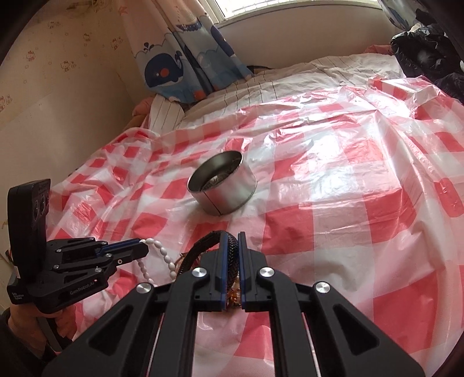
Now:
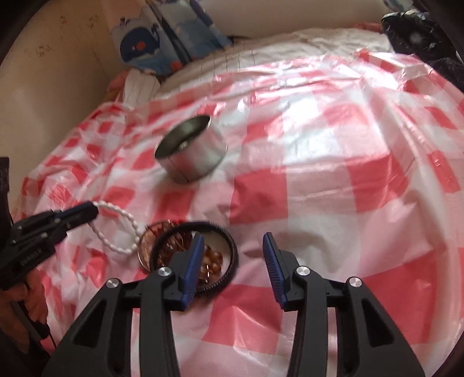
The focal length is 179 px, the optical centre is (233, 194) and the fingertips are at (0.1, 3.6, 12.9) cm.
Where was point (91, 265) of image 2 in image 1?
[118, 285]
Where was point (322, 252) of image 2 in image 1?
[342, 278]
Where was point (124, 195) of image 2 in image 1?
[156, 222]
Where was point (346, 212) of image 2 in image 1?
[363, 243]
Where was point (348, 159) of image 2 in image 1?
[366, 195]
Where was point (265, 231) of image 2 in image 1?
[294, 261]
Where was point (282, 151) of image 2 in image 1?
[308, 189]
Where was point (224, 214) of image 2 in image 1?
[257, 246]
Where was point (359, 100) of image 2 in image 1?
[375, 135]
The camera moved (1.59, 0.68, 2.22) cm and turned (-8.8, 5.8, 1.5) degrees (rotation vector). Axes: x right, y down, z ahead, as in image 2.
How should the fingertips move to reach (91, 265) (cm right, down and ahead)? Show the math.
In image 1: (118, 285)
Lens distortion: too large to triangulate
Depth ~ 18.9 cm
Right of the camera ~ -21.3 cm
Down from the camera ~ 10.7 cm
From the fingertips = (right, down, depth) - fingertips = (-21.3, 10.7, 18.9) - (0.1, 3.6, 12.9) = (-21.4, 7.1, 6.0) cm
Between the fingers? no
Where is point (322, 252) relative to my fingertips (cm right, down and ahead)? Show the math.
In image 1: (342, 278)
Lens distortion: too large to triangulate
Depth ~ 11.5 cm
Right of the camera ~ 6.5 cm
Down from the camera ~ 4.2 cm
From the fingertips = (right, down, depth) - fingertips = (6.5, 4.2, 11.5) - (0.1, 3.6, 12.9) = (6.4, 0.6, -1.4) cm
Between the fingers? no
